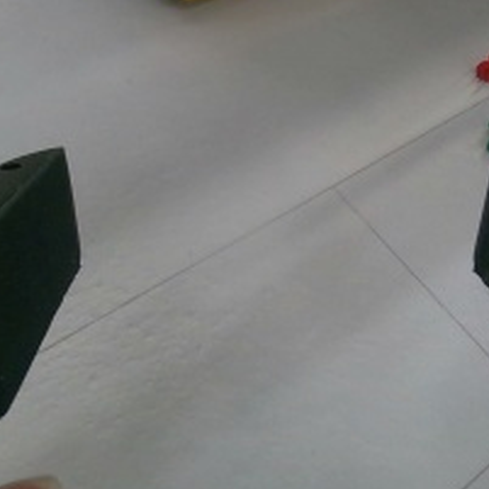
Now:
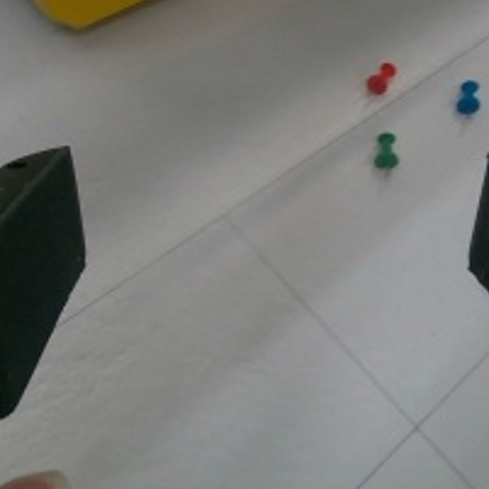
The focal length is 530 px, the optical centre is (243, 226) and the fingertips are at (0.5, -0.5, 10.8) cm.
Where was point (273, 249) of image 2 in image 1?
[385, 222]
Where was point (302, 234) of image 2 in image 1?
[414, 210]
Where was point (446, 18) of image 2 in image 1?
out of view
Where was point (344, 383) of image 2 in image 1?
[463, 362]
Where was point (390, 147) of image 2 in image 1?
out of view
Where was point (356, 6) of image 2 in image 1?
out of view
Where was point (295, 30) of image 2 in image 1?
[400, 16]
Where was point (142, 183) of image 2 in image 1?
[246, 152]
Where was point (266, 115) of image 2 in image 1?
[373, 94]
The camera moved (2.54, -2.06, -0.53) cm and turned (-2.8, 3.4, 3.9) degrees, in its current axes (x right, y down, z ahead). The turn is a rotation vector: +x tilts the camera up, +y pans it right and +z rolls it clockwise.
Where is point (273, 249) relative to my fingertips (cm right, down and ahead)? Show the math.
Match in image 1: (385, 222)
Lens distortion: small
Without the rotation = (385, 222) rotated by (2.8, -3.4, -3.9) degrees = (351, 188)
Shift in x = 351 − 273 = 78 px
Pixels from centre = 351 − 243 = 108 px
Depth = (focal length × move right − pixels from centre × move ahead) ÷ shift = (530 × 2.54 − 108 × (-0.53)) ÷ 78 = (1346.2 − (-57.24)) ÷ 78 = 1403.44 ÷ 78 = 18.0 cm
Right of the camera = (x − centre x) × depth ÷ focal length = (273 − 243) × 18.0 ÷ 530 = 1.0 cm
Down from the camera = (y − centre y) × depth ÷ focal length = (249 − 226) × 18.0 ÷ 530 = 0.8 cm
From the fingertips = (right, down, depth) − fingertips = (1.0, 0.8, 18.0) − (0.5, -0.5, 10.8) = (0.5, 1.3, 7.2) cm
If I closed now, would that point be between the fingertips? no
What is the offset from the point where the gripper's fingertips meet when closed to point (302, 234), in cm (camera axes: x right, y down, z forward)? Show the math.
Match in image 1: (414, 210)
Lens distortion: small
Without the rotation = (414, 210) rotated by (2.8, -3.4, -3.9) degrees = (378, 174)
Shift in x = 378 − 302 = 76 px
Pixels from centre = 378 − 243 = 135 px
Depth = (focal length × move right − pixels from centre × move ahead) ÷ shift = (530 × 2.54 − 135 × (-0.53)) ÷ 76 = (1346.2 − (-71.55)) ÷ 76 = 1417.75 ÷ 76 = 18.7 cm
Right of the camera = (x − centre x) × depth ÷ focal length = (302 − 243) × 18.7 ÷ 530 = 2.1 cm
Down from the camera = (y − centre y) × depth ÷ focal length = (234 − 226) × 18.7 ÷ 530 = 0.3 cm
From the fingertips = (right, down, depth) − fingertips = (2.1, 0.3, 18.7) − (0.5, -0.5, 10.8) = (1.6, 0.8, 7.9) cm
If I closed now, would that point be between the fingertips? no
